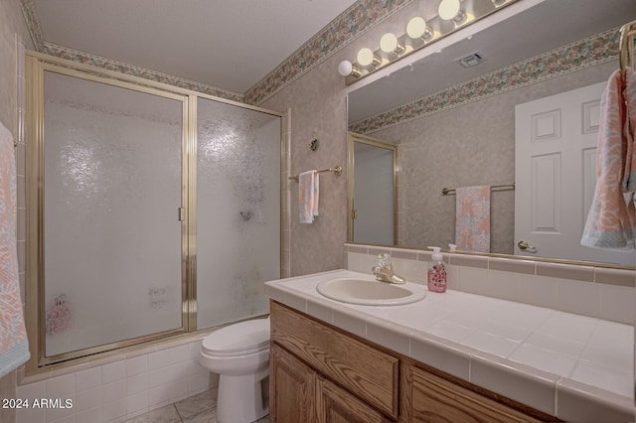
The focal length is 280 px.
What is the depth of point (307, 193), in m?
1.815
